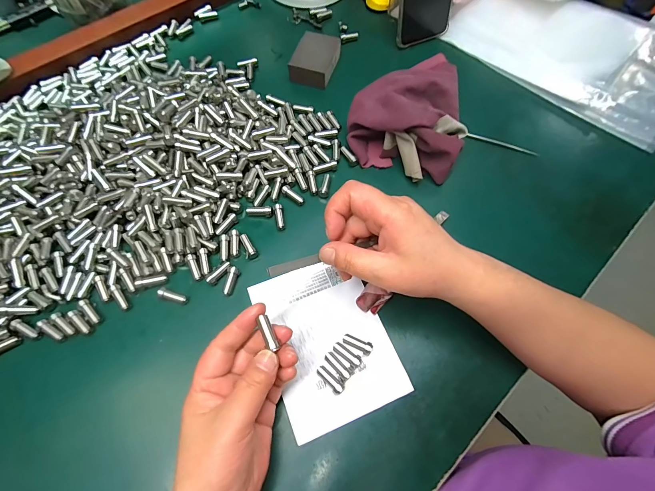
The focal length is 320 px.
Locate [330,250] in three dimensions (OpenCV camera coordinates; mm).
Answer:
(2, 4, 239)

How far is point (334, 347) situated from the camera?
282 mm

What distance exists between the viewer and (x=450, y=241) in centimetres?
23.7

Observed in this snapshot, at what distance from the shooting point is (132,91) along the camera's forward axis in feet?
1.22

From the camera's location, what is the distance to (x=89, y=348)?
29.1 centimetres

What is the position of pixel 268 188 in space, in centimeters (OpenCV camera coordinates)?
(-6.4, -6.2, 34.6)

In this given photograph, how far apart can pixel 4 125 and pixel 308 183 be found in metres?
0.37

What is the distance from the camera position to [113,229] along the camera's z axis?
1.065ft

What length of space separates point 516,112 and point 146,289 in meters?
0.46

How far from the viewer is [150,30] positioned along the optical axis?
0.44 meters

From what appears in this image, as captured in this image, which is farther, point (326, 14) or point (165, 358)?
point (326, 14)

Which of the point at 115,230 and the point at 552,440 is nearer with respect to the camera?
the point at 115,230

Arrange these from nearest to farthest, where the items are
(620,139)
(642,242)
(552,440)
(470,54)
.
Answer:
(620,139) → (470,54) → (552,440) → (642,242)

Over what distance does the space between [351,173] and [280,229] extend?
0.10 meters

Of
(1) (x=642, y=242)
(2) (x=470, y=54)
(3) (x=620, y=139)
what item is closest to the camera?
(3) (x=620, y=139)

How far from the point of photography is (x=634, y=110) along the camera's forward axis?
0.39 metres

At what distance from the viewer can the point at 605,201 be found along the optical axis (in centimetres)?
34.1

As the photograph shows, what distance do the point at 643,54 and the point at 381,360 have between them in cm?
52.3

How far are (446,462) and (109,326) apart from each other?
1.041 ft

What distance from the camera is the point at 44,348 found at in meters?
0.29

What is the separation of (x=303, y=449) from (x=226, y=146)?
300 millimetres

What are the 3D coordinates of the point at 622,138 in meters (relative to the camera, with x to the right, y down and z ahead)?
(0.347, -0.126, 0.376)
